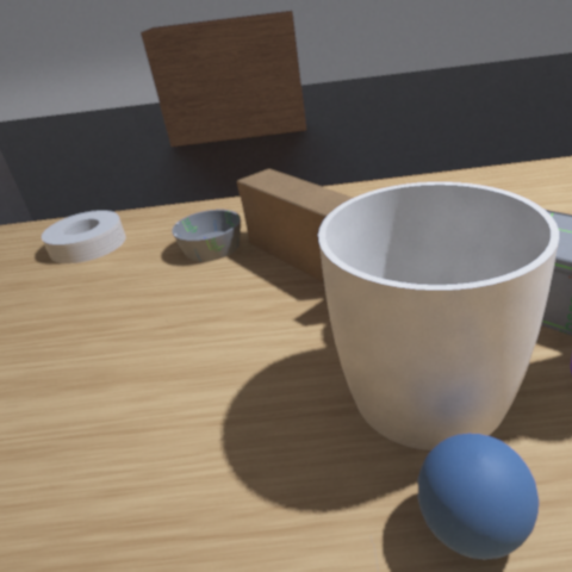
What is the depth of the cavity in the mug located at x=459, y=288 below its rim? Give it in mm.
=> 87 mm
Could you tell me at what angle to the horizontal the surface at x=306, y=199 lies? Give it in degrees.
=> 1°
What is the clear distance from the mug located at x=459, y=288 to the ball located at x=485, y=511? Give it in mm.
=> 10 mm
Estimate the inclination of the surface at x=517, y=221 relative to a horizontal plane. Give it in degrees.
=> 90°
